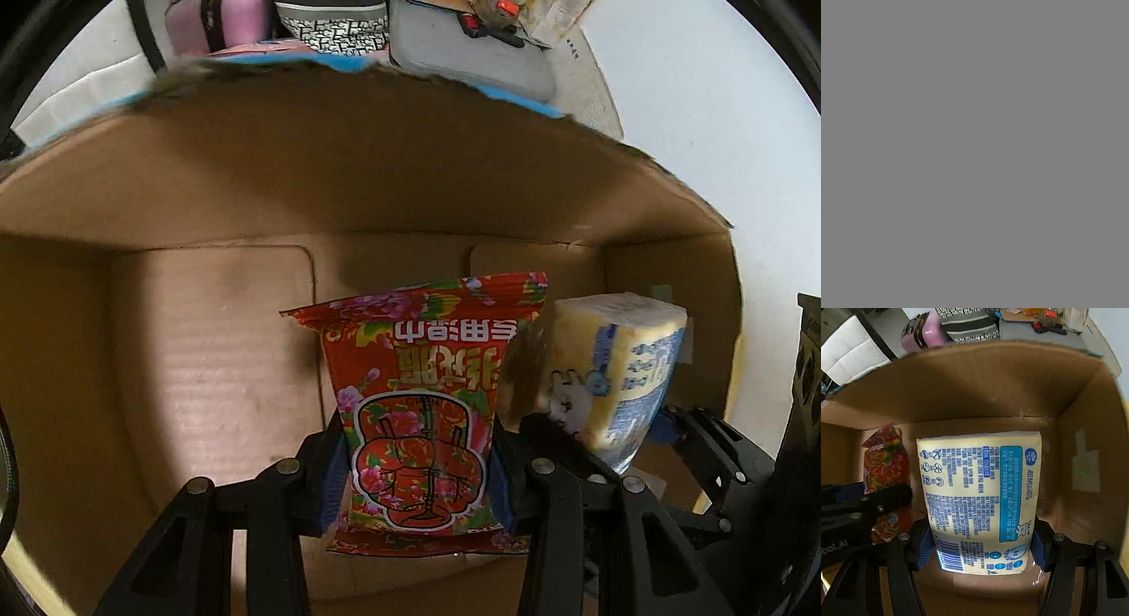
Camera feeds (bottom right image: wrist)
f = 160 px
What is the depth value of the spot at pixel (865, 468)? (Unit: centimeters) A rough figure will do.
12 cm

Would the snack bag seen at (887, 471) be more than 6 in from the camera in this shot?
No

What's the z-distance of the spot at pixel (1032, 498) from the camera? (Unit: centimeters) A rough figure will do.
7 cm

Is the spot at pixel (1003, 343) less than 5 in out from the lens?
Yes

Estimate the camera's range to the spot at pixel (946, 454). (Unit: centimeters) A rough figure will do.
7 cm

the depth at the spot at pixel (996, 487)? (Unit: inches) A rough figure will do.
3 in

